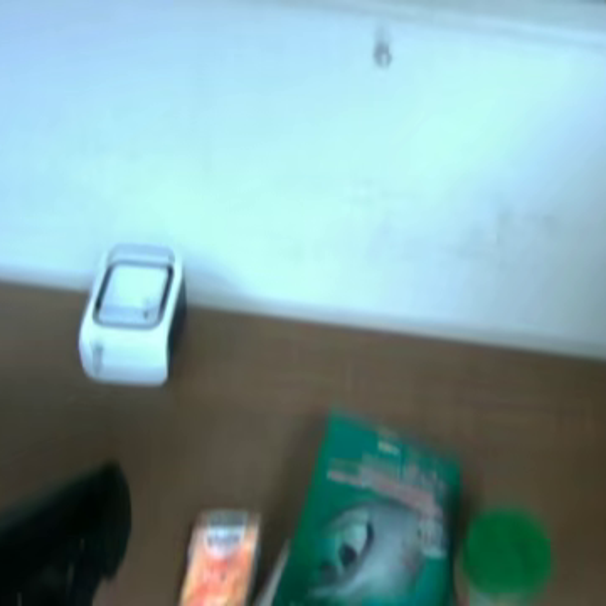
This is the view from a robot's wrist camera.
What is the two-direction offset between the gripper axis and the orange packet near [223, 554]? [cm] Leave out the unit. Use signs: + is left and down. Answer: (13.1, 29.5)
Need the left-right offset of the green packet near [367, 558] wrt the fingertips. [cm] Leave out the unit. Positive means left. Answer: 1.4
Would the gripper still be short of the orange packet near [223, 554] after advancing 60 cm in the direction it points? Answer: no
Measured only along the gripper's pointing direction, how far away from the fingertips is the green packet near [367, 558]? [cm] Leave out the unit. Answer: 22.3
